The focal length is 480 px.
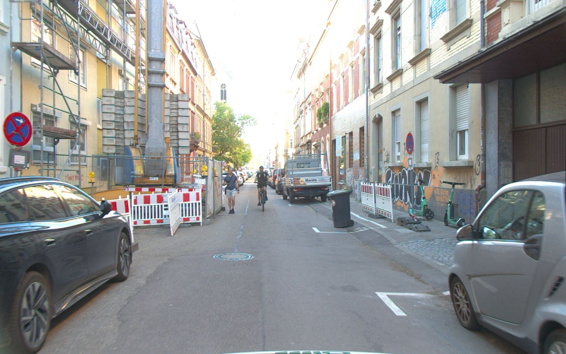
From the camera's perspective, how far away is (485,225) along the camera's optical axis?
15.0 feet

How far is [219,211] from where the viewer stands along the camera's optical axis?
1874cm

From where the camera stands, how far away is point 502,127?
1095 cm

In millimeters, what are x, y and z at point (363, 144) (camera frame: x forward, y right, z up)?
(25703, 4089, 1492)

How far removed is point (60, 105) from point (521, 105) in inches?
535

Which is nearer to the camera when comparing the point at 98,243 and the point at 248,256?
the point at 98,243

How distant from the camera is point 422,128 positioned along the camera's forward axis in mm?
16566

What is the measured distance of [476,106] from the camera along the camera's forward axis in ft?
39.9

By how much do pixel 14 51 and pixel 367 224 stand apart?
1037 centimetres

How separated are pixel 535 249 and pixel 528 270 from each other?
0.61 ft

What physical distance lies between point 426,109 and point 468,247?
12069 mm

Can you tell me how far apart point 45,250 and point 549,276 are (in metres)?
4.30

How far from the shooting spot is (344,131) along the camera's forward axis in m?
30.0

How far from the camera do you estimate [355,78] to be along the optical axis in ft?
89.1

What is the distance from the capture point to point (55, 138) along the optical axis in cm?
1518

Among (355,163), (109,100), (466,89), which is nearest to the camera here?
(466,89)

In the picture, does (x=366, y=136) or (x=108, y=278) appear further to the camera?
(x=366, y=136)

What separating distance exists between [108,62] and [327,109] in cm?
1910

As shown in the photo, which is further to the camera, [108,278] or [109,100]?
[109,100]

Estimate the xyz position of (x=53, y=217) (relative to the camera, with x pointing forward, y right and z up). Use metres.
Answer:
(5.07, -2.49, -0.44)

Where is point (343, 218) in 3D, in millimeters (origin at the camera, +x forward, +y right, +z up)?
(14194, 1662, -1265)

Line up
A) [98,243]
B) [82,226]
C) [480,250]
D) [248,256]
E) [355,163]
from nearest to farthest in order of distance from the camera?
[480,250] < [82,226] < [98,243] < [248,256] < [355,163]

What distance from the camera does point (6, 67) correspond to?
11.8 m
